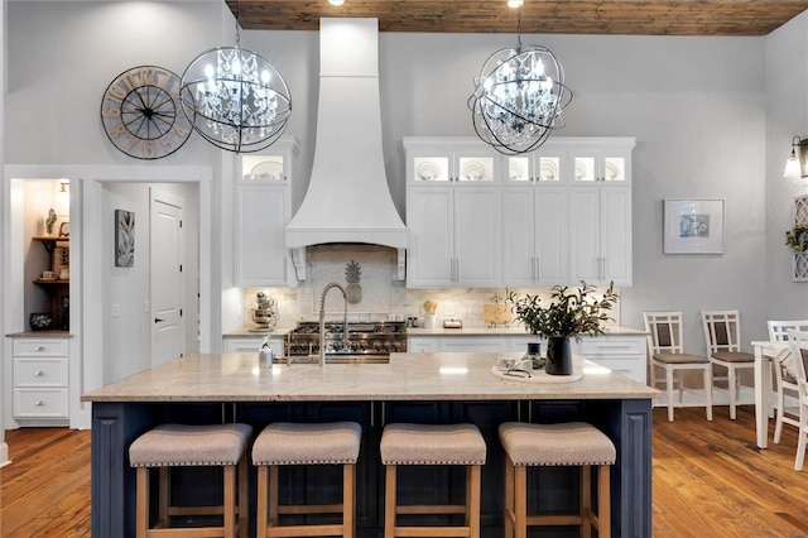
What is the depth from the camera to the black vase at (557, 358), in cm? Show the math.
Edges: (559, 336), (559, 375)
Physical size across the view ≈ 20.6 cm
Size in pixels = 375 − 336 = 39 px
Focal length ≈ 500 px
Distance from the camera = focal length × physical size ÷ size in pixels = 500 × 20.6 ÷ 39 = 264.1 cm
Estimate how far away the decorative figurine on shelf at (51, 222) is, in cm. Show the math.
Edges: (54, 209), (46, 233)
Physical size across the view ≈ 25.2 cm
Size in pixels = √((54 − 46)² + (233 − 209)²) = 25 px
Distance from the camera = focal length × physical size ÷ size in pixels = 500 × 25.2 ÷ 25 = 504.0 cm
